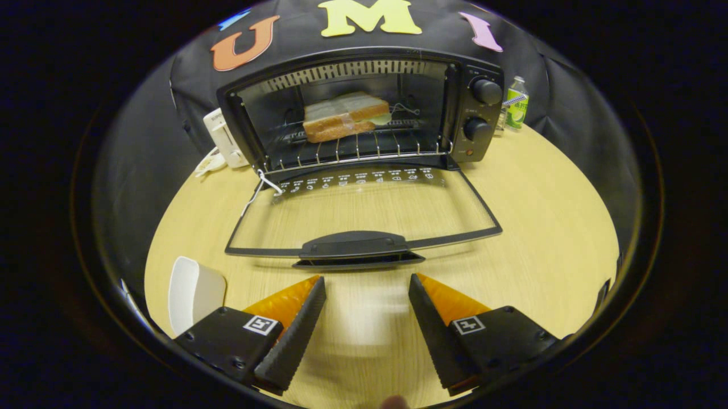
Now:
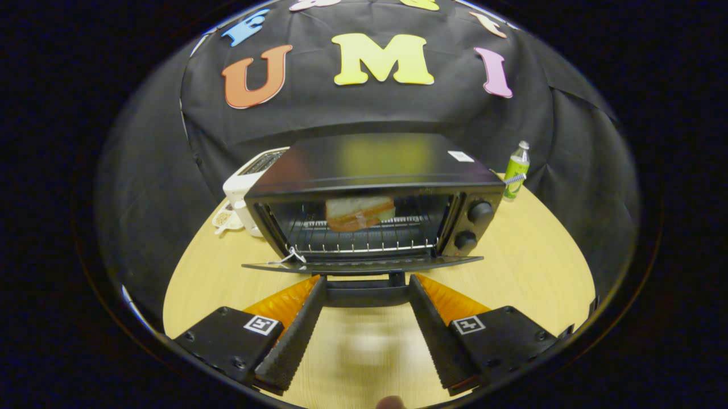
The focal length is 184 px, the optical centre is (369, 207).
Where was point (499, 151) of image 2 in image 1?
hidden
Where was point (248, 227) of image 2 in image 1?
[229, 158]
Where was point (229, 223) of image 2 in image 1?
[211, 165]
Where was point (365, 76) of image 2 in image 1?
[352, 28]
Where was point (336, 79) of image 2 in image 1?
[323, 32]
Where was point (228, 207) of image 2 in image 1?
[213, 153]
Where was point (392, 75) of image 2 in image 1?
[379, 26]
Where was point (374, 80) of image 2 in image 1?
[361, 31]
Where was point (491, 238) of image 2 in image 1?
[502, 157]
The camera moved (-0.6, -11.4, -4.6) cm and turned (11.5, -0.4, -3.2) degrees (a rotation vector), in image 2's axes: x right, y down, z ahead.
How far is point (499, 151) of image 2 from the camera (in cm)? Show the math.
In image 1: hidden, so can't triangulate
Depth ≈ 60.5 cm
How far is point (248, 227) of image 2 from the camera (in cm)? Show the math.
In image 1: (229, 158)
Lens distortion: too large to triangulate
Depth ≈ 31.9 cm
